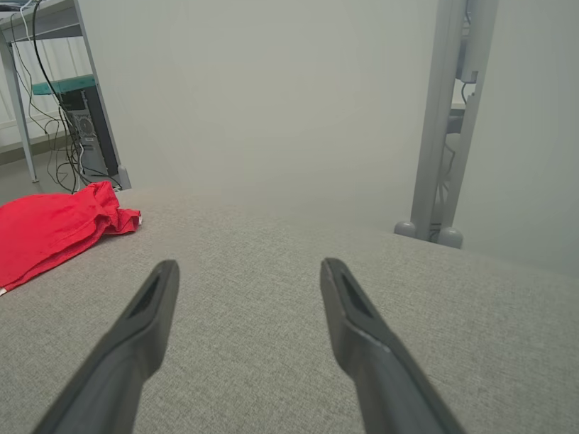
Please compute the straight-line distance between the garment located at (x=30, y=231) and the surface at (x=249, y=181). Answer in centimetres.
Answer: 54.1 centimetres
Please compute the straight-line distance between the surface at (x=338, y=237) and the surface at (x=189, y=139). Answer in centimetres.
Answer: 65.3 centimetres
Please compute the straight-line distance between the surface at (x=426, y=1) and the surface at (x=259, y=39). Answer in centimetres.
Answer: 30.7 centimetres
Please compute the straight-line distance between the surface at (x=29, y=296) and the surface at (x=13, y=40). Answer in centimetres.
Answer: 140.6 centimetres
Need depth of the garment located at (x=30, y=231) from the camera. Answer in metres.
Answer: 0.364 metres
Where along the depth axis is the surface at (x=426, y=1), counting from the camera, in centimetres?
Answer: 53.1 centimetres
